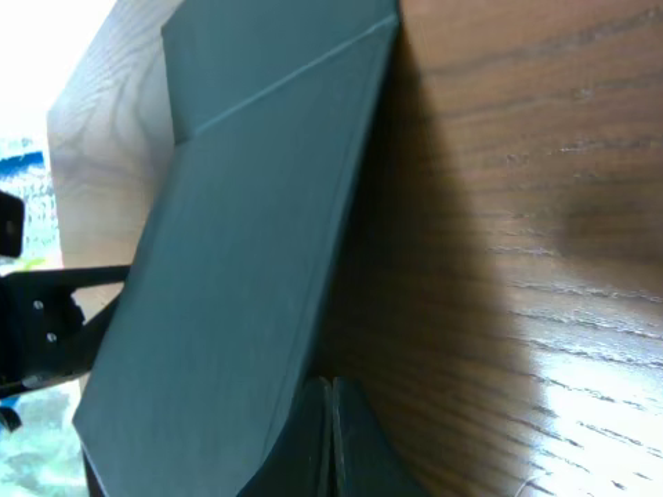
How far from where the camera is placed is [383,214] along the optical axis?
153 millimetres

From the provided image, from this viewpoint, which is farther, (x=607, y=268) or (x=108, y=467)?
(x=108, y=467)

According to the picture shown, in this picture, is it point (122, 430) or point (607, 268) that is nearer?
point (607, 268)

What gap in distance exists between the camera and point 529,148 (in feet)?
0.361

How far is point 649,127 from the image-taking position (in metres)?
0.090

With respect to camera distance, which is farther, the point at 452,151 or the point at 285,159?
the point at 285,159

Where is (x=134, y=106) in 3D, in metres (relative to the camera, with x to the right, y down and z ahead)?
(-0.161, -0.116, 0.361)

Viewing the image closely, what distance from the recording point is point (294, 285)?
132mm

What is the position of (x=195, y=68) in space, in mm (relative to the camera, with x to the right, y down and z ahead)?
(-79, -105, 257)

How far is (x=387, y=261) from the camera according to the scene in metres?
0.154

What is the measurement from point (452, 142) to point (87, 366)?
0.252 m

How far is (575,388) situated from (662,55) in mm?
75

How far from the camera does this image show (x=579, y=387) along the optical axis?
10.8cm

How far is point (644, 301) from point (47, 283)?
29.2cm

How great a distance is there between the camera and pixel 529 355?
11.7 centimetres

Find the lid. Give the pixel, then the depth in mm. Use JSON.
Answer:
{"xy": [234, 276], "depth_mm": 164}

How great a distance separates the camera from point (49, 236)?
3.406 ft

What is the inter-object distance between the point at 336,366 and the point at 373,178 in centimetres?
8.0
